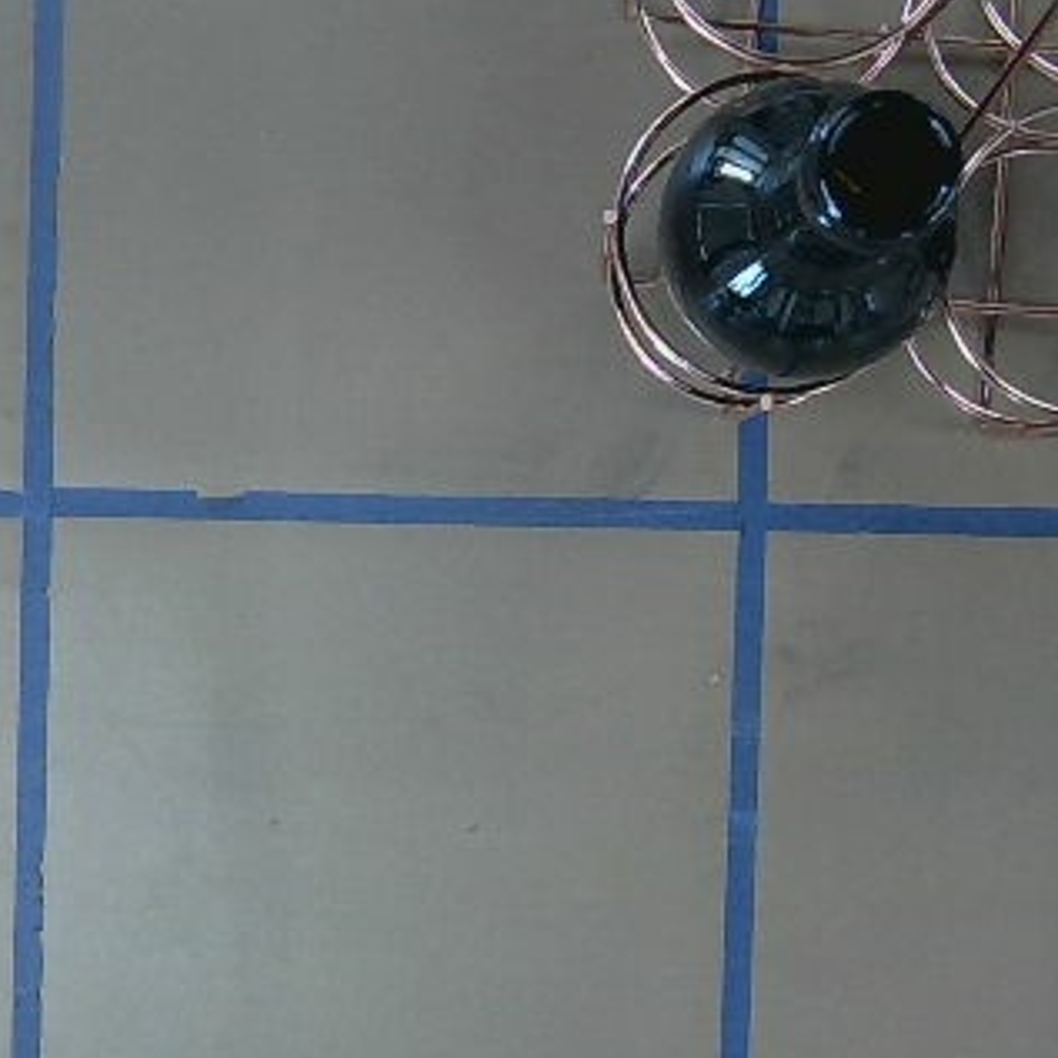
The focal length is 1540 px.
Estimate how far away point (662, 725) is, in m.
0.529
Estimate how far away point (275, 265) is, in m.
0.527
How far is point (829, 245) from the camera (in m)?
0.301
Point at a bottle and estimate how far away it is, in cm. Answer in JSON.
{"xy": [816, 195], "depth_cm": 27.4}
